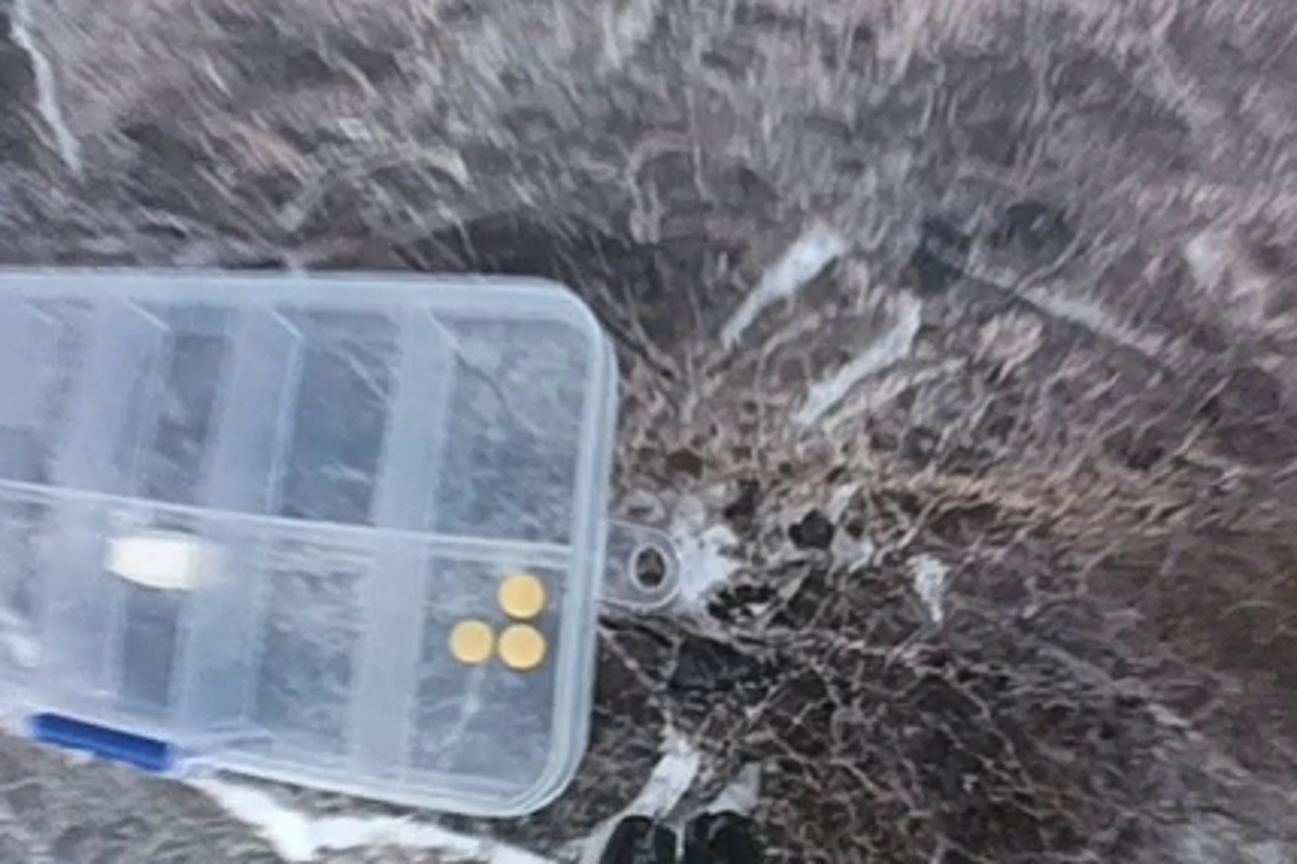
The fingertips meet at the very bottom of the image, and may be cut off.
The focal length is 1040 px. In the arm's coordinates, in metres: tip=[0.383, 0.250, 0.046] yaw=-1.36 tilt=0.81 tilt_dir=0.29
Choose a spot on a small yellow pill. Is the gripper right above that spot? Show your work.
Small yellow pill: pixel (525, 647)
Where the gripper would land: (701, 820)
Offset right in the image ≈ -0.023 m
Offset up in the image ≈ 0.023 m
Image right, in the arm's axes = (cos(yaw), sin(yaw)) = (cos(-1.36), sin(-1.36)) = (0.209, -0.978)
Image up, in the arm's axes = (-sin(yaw), cos(yaw)) = (0.978, 0.209)
Move = offset right × image right + offset up × image up = -0.023 × (0.209, -0.978) + 0.023 × (0.978, 0.209) = (0.018, 0.027) m
Target = tip + move = (0.383, 0.250) + (0.018, 0.027) = (0.401, 0.277) m
Distance to move = √(0.018² + 0.027²) = 0.032 m
Lined up (within 0.02 m)? 0.032 ≥ 0.02, so no
